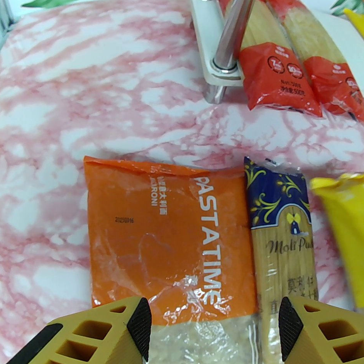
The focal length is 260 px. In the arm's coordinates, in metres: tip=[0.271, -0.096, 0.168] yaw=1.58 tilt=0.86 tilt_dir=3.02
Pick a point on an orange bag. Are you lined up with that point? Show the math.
Orange bag: at (167, 229)
Spot straight below the gripper: (178, 288)
Error right in the image ≈ -0.011 m
Error up in the image ≈ 0.049 m
Image right, in the arm's axes = (cos(yaw), sin(yaw)) = (cos(1.58), sin(1.58)) = (-0.009, 1.000)
Image up, in the arm's axes = (-sin(yaw), cos(yaw)) = (-1.000, -0.009)
Move = error right × image right + error up × image up = -0.011 × (-0.009, 1.000) + 0.049 × (-1.000, -0.009) = (-0.049, -0.011) m
Goal = tip + move = (0.271, -0.096) + (-0.049, -0.011) = (0.222, -0.107) m
Length of the move = √((-0.049)² + (-0.011)²) = 0.050 m
Lined up (within 0.02 m)? 0.050 ≥ 0.02, so no
